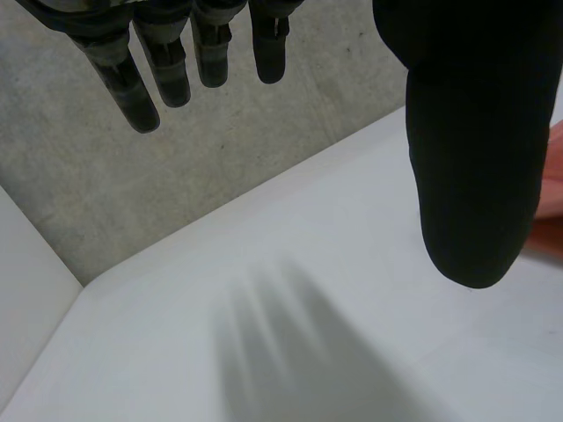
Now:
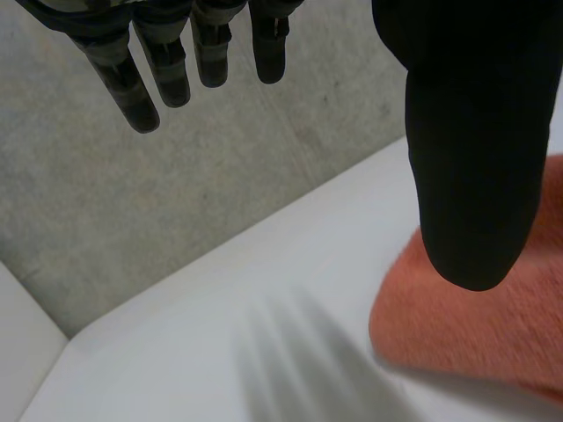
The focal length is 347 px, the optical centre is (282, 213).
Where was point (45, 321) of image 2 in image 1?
[60, 266]
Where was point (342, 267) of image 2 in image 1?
[379, 199]
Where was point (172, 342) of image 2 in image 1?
[199, 276]
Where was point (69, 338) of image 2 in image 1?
[83, 285]
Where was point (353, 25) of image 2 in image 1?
out of view
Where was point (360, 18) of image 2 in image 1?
out of view
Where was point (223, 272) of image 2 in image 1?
[244, 217]
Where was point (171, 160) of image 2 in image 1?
[190, 106]
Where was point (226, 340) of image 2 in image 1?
[259, 269]
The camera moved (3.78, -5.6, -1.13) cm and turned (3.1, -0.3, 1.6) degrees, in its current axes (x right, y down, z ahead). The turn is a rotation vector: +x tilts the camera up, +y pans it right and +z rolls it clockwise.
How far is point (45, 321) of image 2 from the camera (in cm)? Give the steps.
In image 1: (60, 266)
Lens distortion: small
Without the rotation = (60, 266) rotated by (-3.1, 0.3, -1.6) degrees = (62, 291)
Disparity in y = 291 - 321 = -30 px
Pixels from centre = 291 - 213 = 78 px
Depth = (focal length * move down - pixels from centre * move ahead) / disparity = (347 * (-5.6) - 78 * (-1.13)) / (-30) = (-1943.2 - (-88.14)) / (-30) = -1855.06 / (-30) = 61.8 cm
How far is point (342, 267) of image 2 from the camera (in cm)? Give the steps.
In image 1: (379, 199)
Lens distortion: small
Without the rotation = (379, 199) rotated by (-3.1, 0.3, -1.6) degrees = (381, 215)
Disparity in y = 215 - 267 = -52 px
Pixels from centre = 215 - 213 = 2 px
Depth = (focal length * move down - pixels from centre * move ahead) / disparity = (347 * (-5.6) - 2 * (-1.13)) / (-52) = (-1943.2 - (-2.26)) / (-52) = -1940.94 / (-52) = 37.3 cm
